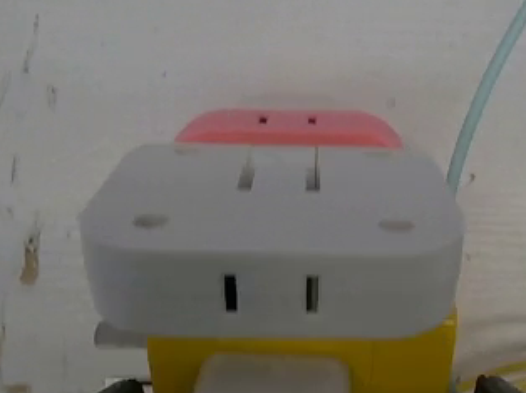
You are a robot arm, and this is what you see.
Input: Which way, left or right in the camera view, would the white adapter located at [232, 241] need to slide to close the horizontal gap with the yellow socket block located at [399, 375]? Return JSON.
Output: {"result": "right"}
Input: From the camera's viewpoint, would 'go right of the yellow socket block located at [399, 375]' be a good hint for finding the white adapter located at [232, 241]? Return JSON.
Output: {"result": "no"}
